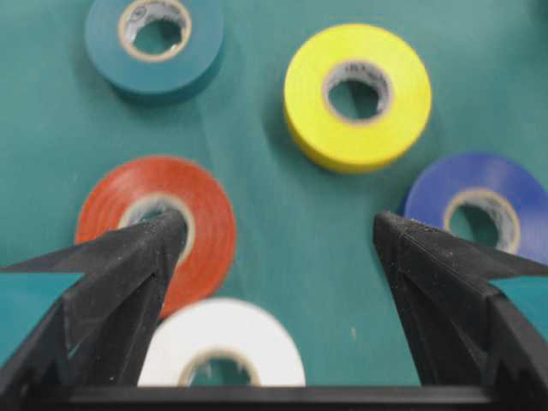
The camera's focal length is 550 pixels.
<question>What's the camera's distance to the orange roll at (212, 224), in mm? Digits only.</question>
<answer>253</answer>
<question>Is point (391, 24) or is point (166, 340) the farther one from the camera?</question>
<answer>point (391, 24)</answer>
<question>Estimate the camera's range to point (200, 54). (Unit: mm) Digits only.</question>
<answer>278</answer>
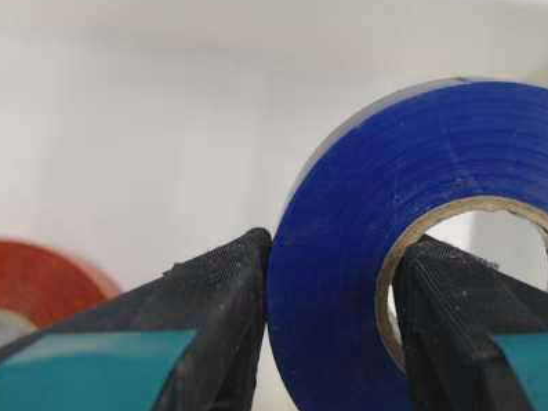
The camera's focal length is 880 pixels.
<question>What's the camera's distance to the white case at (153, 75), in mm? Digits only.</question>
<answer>248</answer>
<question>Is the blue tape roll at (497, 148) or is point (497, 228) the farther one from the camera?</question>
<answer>point (497, 228)</answer>
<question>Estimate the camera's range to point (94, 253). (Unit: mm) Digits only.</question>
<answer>241</answer>
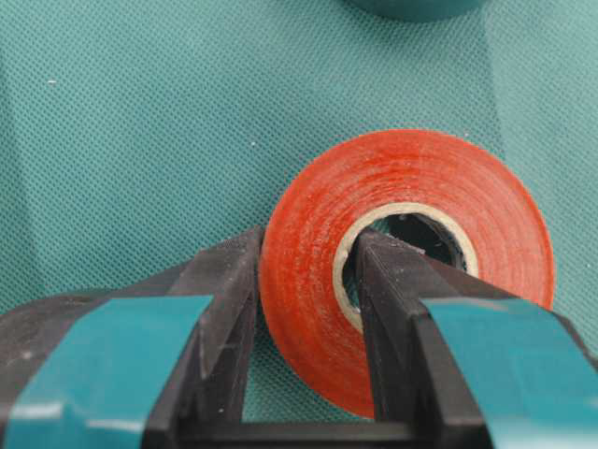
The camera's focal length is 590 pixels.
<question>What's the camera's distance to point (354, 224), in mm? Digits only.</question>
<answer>149</answer>
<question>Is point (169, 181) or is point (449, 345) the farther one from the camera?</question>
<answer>point (169, 181)</answer>
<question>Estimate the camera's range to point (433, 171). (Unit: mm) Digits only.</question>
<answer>148</answer>
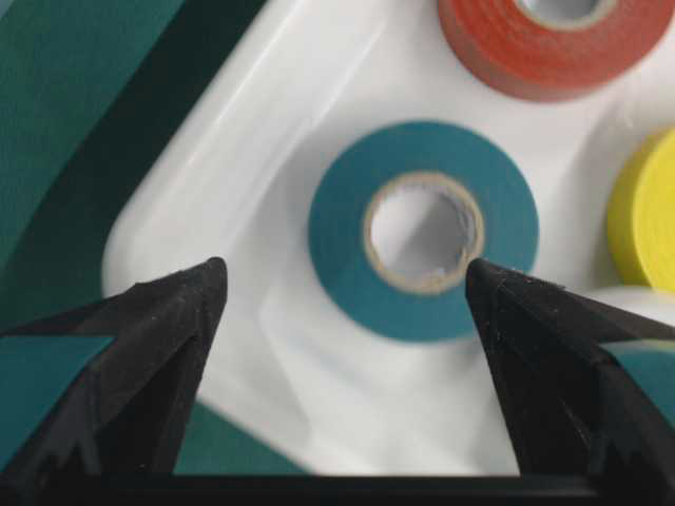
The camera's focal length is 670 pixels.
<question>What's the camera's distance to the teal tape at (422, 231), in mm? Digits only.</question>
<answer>220</answer>
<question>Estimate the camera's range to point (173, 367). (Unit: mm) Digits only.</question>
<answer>127</answer>
